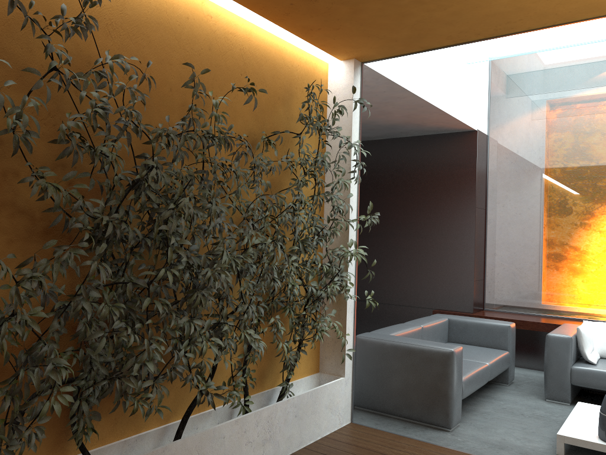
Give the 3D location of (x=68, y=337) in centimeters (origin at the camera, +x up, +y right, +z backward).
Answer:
(-54, -115, -258)

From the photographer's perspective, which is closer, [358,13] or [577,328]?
[358,13]

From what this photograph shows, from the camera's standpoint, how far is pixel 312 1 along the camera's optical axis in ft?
10.8

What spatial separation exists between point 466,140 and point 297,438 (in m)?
4.72

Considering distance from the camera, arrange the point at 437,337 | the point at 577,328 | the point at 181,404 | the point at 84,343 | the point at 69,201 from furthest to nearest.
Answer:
the point at 437,337 > the point at 577,328 > the point at 181,404 > the point at 84,343 > the point at 69,201

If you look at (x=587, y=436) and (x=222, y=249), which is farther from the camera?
(x=587, y=436)

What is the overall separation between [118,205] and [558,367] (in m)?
4.43

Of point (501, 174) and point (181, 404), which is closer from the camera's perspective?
point (181, 404)

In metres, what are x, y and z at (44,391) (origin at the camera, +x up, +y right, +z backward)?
(-0.66, -1.04, -2.12)

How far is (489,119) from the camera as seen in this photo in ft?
23.8

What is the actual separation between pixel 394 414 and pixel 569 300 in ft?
11.2

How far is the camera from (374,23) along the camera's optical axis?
11.8ft

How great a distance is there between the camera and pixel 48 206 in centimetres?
249

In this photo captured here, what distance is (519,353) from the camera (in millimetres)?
6493

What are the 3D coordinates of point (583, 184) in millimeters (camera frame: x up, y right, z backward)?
(537, 3513, -6565)

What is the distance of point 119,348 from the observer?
8.64ft

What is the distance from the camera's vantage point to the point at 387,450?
3774 mm

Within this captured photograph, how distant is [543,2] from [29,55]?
290 centimetres

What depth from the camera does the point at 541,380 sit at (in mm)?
5901

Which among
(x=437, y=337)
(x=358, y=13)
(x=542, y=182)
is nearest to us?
(x=358, y=13)

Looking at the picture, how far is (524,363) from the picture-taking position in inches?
254

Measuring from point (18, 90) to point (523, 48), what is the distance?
221 inches

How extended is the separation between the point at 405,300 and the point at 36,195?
5749 mm
